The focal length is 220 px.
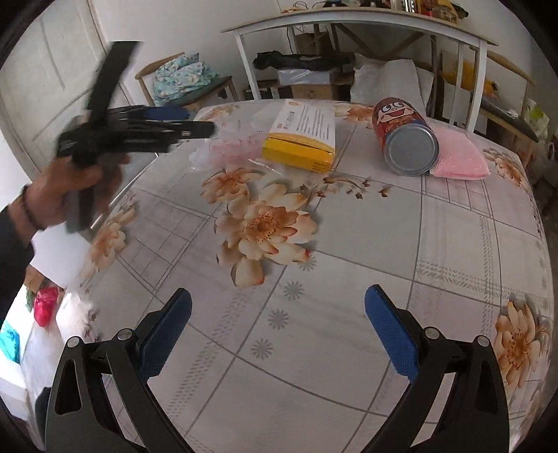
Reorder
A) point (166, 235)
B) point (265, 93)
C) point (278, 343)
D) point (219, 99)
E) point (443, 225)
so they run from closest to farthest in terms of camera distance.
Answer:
point (278, 343)
point (443, 225)
point (166, 235)
point (219, 99)
point (265, 93)

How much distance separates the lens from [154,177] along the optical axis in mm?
306

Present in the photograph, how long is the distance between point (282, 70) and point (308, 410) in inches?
51.36

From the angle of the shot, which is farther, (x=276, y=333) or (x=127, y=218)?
(x=127, y=218)

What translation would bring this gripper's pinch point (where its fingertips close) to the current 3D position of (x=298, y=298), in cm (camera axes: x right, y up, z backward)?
(1.5, -1.5, -2.6)

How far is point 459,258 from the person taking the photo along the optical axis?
138mm

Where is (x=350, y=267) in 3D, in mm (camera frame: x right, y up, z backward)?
(57, -30, -159)

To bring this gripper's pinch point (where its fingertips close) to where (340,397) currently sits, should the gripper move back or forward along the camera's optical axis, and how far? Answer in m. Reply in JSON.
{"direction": "back", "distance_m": 0.026}

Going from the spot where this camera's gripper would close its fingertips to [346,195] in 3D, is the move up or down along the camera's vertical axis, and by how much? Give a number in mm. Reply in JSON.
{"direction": "up", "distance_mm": 71}

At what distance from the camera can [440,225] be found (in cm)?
16.3

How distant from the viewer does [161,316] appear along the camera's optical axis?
3.00 inches

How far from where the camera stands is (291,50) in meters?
1.159

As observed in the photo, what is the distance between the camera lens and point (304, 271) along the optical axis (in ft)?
0.547

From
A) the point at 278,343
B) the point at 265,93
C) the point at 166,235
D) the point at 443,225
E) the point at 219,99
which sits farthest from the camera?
the point at 265,93

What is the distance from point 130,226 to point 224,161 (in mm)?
163

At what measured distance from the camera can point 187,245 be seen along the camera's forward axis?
209 millimetres

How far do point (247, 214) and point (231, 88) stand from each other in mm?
1280

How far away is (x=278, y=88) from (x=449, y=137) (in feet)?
4.985

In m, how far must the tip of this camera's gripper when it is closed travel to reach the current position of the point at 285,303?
0.033

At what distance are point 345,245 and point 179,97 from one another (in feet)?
4.317

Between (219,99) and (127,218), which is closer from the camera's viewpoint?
(127,218)

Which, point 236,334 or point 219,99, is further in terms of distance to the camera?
point 219,99

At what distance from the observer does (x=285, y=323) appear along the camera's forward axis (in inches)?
5.72

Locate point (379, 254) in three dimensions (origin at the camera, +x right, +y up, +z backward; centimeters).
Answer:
(8.4, -2.0, -16.2)

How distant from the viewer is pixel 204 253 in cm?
19.9

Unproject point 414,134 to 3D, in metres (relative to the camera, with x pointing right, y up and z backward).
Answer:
(0.136, 0.094, -0.166)

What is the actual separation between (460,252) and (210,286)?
0.229 m
